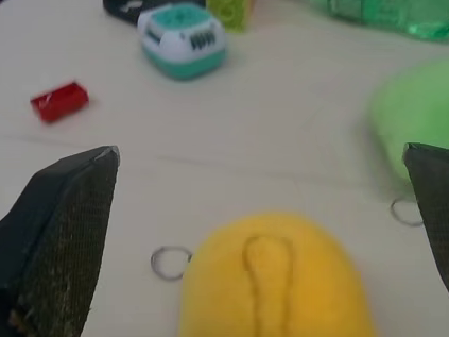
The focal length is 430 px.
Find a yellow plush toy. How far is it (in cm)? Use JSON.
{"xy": [275, 299], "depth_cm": 12.7}
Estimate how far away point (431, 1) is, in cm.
32.9
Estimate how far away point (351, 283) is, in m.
0.138
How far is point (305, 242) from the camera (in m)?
0.145
